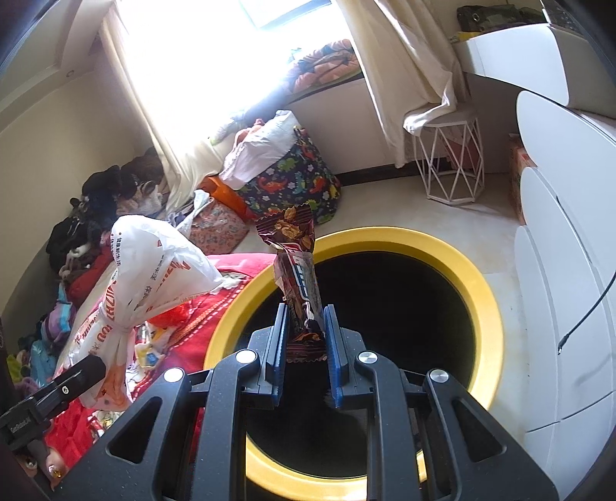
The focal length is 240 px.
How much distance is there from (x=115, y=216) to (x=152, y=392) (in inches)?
75.96

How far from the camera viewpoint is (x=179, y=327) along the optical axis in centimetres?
30.6

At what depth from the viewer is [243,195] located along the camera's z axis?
1.266 metres

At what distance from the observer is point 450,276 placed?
185mm

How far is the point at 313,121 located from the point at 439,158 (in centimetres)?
77.3

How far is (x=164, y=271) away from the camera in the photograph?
0.431 feet

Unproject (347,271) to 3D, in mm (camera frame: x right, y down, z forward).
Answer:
(50, 22, 286)

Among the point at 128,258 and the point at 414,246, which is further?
the point at 414,246

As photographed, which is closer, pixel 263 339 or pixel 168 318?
pixel 263 339

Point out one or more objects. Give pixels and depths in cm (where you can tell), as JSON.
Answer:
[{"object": "white plastic bag", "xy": [146, 266], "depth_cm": 12.3}, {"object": "white wire stool", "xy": [451, 162]}, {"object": "dark brown snack wrapper", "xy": [298, 277], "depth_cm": 11.6}]

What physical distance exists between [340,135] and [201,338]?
132.4cm

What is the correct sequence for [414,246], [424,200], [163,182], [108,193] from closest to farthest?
[414,246] → [424,200] → [108,193] → [163,182]

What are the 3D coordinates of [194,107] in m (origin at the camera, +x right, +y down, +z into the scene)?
(-0.940, -1.225, 1.552)

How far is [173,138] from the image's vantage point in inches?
57.14

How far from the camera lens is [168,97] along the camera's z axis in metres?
1.317

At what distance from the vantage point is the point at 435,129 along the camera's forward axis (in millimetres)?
830

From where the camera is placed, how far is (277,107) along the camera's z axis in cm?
121.6

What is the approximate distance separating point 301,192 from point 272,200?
6.28 inches
